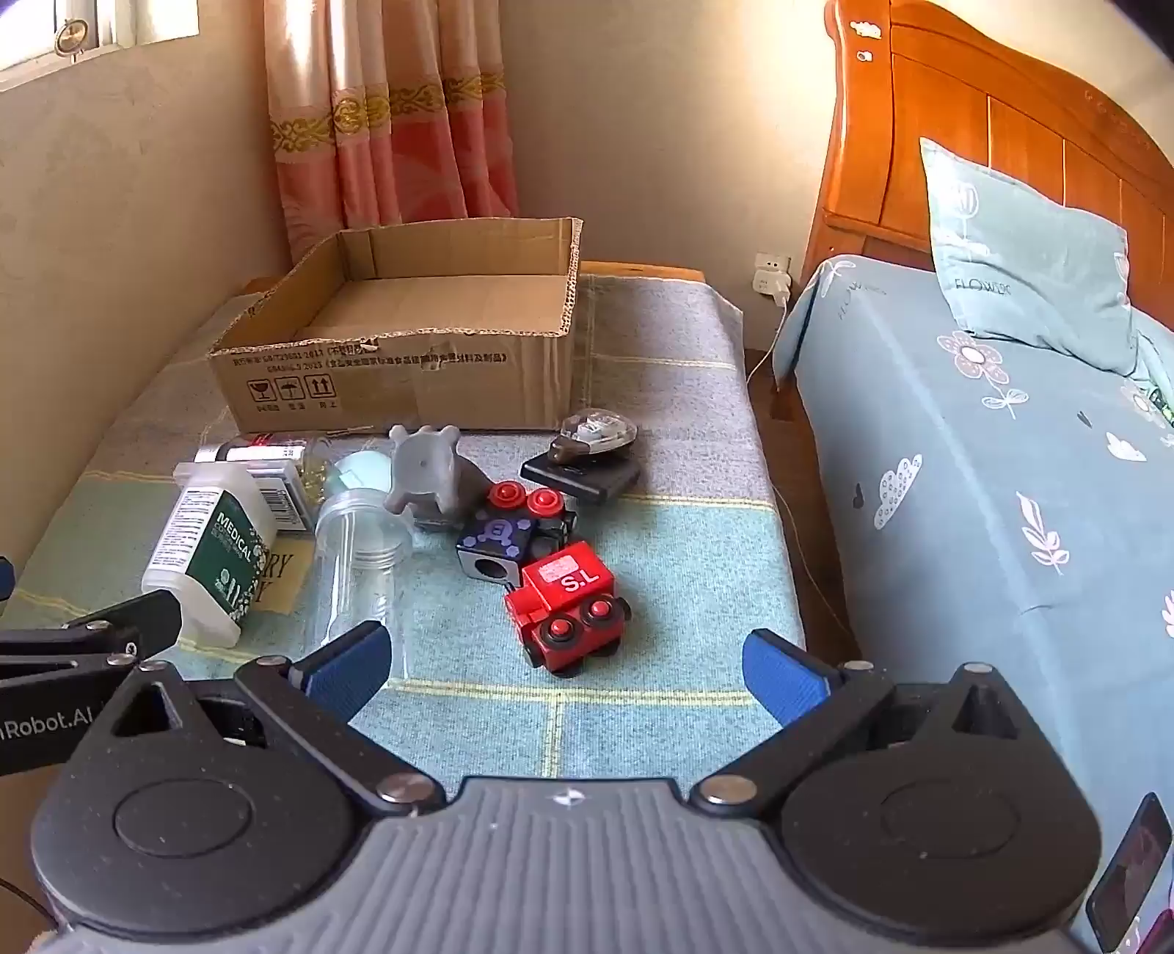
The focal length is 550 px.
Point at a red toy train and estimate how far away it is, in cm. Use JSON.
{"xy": [569, 614], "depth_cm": 24.0}
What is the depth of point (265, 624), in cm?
25.8
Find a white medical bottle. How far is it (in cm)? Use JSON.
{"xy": [210, 555], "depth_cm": 22.5}
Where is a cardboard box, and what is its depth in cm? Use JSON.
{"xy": [373, 293], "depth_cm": 48.4}
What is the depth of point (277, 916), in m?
0.033
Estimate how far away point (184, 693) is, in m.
0.066
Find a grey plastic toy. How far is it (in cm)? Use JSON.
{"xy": [438, 485], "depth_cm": 25.1}
